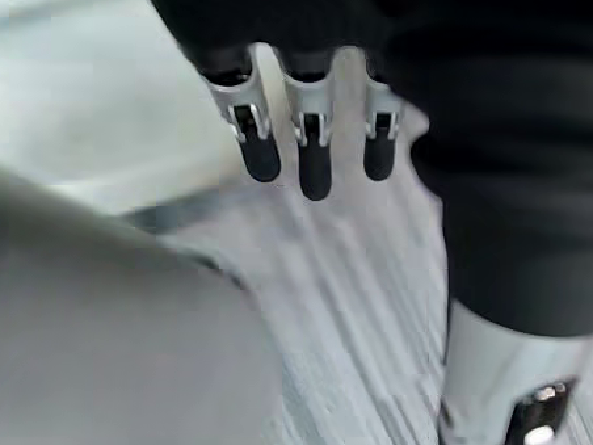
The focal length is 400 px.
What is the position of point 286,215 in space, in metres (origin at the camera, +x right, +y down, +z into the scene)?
(-0.012, -0.009, 0.582)

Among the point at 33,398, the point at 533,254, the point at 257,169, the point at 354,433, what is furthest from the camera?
the point at 354,433

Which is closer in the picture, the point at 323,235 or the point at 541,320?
the point at 541,320

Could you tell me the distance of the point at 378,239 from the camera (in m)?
0.624

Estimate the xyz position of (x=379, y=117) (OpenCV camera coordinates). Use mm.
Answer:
(38, -48, 181)

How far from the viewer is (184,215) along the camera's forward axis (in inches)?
21.22

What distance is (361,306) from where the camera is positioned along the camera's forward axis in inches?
23.40

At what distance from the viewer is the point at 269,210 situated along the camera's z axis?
0.575 metres

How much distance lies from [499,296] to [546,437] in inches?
2.02

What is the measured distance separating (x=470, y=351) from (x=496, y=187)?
1.95 inches

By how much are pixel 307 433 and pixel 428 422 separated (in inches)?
8.20

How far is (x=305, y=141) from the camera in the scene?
0.207 meters

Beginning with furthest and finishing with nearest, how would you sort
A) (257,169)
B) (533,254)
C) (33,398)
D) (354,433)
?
(354,433) > (257,169) > (33,398) > (533,254)

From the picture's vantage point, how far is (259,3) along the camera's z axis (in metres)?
0.110

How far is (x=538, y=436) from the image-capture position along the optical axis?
105 mm

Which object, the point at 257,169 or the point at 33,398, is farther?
the point at 257,169

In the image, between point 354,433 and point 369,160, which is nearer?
point 369,160

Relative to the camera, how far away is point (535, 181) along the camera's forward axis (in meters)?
0.081

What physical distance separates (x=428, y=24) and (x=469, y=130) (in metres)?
0.024

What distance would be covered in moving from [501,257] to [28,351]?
0.596 ft

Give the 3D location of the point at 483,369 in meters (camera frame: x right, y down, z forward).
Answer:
(0.053, 0.042, 0.104)

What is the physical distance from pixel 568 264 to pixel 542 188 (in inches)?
0.80

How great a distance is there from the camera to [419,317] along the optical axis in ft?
2.043
